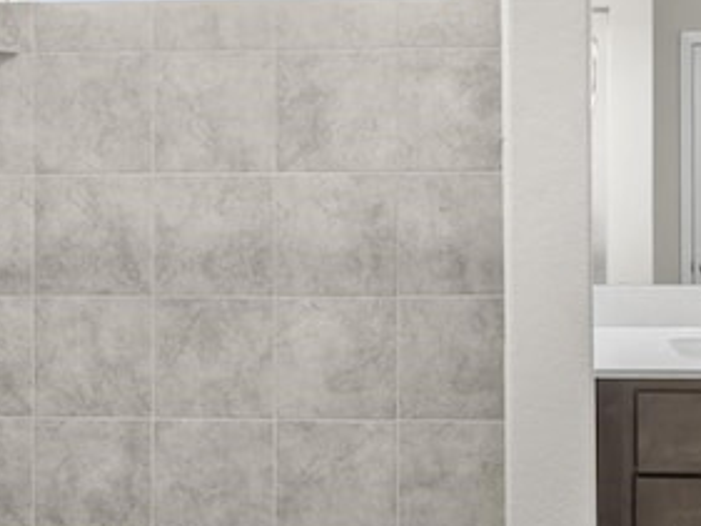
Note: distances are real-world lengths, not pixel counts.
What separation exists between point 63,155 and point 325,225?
63cm

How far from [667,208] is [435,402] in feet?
2.30

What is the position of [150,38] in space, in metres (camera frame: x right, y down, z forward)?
(-0.45, -0.52, 2.55)

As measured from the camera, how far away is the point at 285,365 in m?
2.52

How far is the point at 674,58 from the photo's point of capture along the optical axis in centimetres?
244

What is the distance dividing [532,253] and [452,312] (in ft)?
2.90

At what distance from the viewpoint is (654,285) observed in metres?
2.46

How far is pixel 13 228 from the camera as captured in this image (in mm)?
2627

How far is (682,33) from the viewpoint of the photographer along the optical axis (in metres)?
2.43

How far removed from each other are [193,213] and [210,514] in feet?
2.28

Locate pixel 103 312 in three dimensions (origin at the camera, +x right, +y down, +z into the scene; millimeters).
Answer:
(-564, 114, 2597)

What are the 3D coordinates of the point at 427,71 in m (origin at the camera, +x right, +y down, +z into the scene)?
(0.18, -0.43, 2.44)

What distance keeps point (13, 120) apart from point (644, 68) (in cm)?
147

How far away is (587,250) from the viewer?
157cm

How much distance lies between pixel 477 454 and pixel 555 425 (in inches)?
34.8

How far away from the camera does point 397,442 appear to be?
2.48m

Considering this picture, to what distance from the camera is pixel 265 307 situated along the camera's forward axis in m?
2.53

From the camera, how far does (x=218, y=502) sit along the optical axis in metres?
2.56
